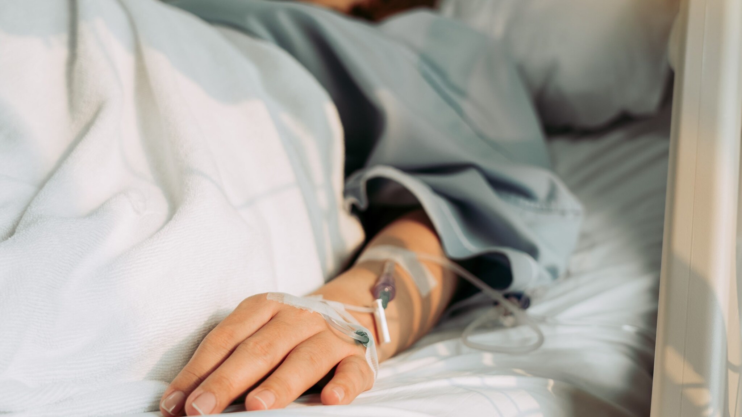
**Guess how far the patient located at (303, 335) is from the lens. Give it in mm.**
683 mm

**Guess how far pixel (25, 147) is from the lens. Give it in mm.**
720 mm

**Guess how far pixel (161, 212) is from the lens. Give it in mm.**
728 mm

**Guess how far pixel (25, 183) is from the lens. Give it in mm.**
707 mm

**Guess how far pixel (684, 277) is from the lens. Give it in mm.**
625 mm

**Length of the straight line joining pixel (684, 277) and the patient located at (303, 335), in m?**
0.337 m

